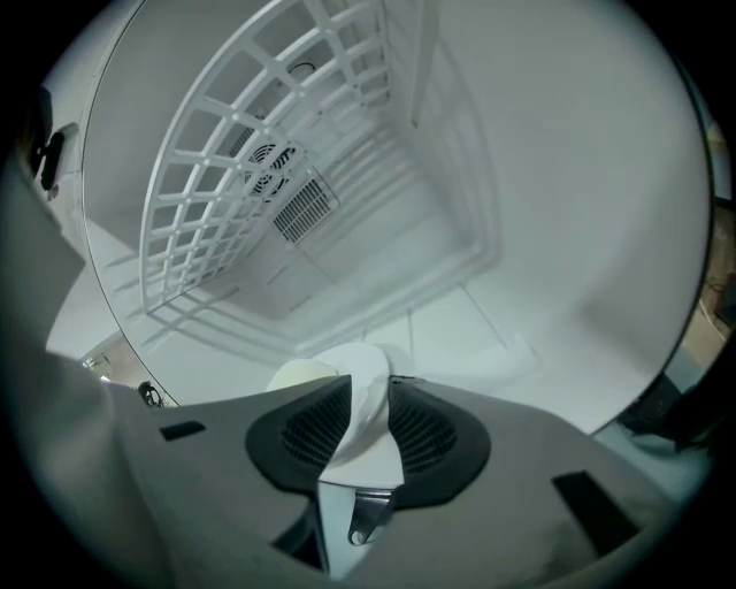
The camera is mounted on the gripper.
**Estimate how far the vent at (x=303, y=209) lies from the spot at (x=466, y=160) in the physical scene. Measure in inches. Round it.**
8 in

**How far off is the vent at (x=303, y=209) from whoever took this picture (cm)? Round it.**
22 cm

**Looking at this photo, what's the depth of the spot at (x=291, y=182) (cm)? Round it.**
19 cm

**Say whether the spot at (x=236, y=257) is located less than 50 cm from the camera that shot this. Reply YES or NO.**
YES

